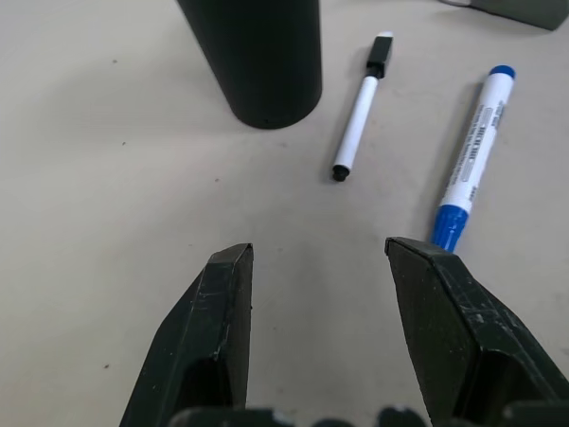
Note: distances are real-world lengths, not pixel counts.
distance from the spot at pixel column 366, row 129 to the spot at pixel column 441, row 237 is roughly 6.3 cm
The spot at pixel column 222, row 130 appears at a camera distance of 19.0 cm.
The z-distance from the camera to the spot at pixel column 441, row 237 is 14.7 cm.
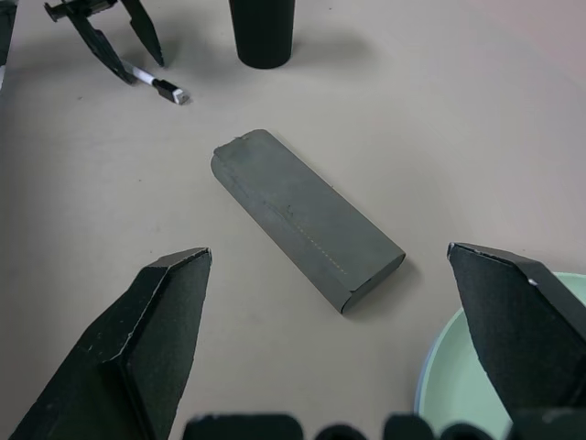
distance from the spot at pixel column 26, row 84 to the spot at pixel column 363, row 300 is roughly 37.8 cm
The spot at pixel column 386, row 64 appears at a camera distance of 37.9 cm.
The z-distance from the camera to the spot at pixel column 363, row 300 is 22.7 cm.
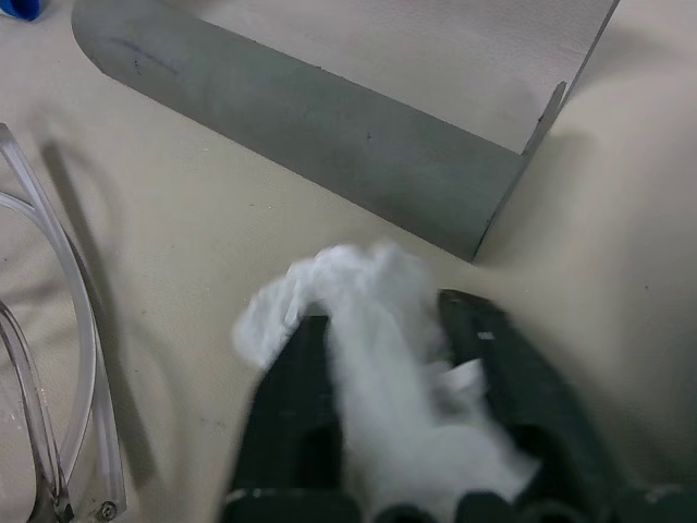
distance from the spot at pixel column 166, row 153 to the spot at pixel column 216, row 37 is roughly 3.7 cm
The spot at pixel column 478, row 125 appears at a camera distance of 11.4 cm.
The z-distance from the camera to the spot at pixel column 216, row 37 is 10.6 cm.
